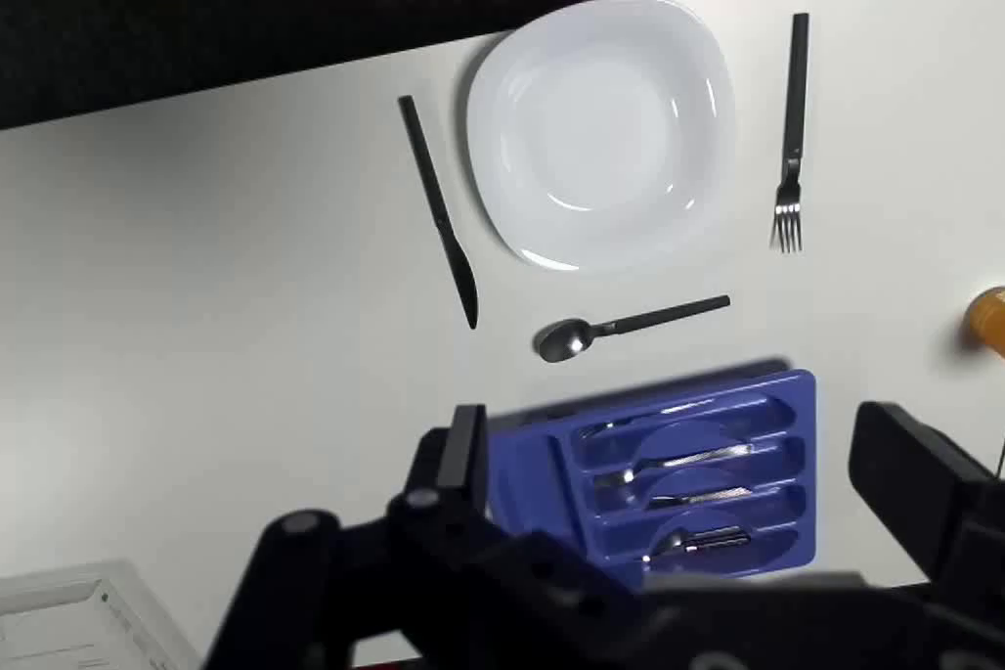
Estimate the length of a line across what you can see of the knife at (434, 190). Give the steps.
Actual span ≈ 21.4 cm
Opposite edges: (403, 95), (477, 321)
Span in the image = √((477 − 403)² + (321 − 95)²) = 238 px
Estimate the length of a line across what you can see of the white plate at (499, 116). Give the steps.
Actual span ≈ 22.2 cm
Opposite edges: (467, 136), (734, 136)
Span in the image = 734 − 467 = 267 px
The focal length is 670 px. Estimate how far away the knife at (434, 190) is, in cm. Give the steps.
Depth = focal length × actual span / span in the image = 670 × 21.4 / 238 = 60.2 cm
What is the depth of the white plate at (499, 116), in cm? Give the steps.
Depth = focal length × actual span / span in the image = 670 × 22.2 / 267 = 55.7 cm
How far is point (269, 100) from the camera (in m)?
0.547
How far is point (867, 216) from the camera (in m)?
0.612
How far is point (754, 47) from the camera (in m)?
0.536
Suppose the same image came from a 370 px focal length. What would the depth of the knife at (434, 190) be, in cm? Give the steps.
Depth = focal length × actual span / span in the image = 370 × 21.4 / 238 = 33.3 cm
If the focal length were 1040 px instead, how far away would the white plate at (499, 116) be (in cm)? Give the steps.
Depth = focal length × actual span / span in the image = 1040 × 22.2 / 267 = 86.5 cm
